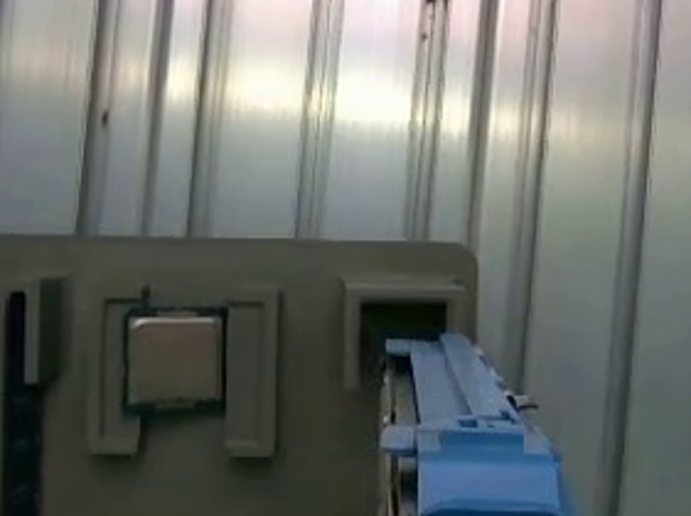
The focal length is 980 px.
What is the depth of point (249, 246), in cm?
35.0
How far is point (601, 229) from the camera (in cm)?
36.5
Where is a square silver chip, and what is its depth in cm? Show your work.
Location: (170, 357)
Edges: (126, 361), (222, 361)
Size in pixels = 222 - 126 = 96 px
Real size ≈ 3.3 cm
Distance = focal length * real size / size in pixels = 980 * 3.3 / 96 = 33.7 cm
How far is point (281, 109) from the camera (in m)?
0.362
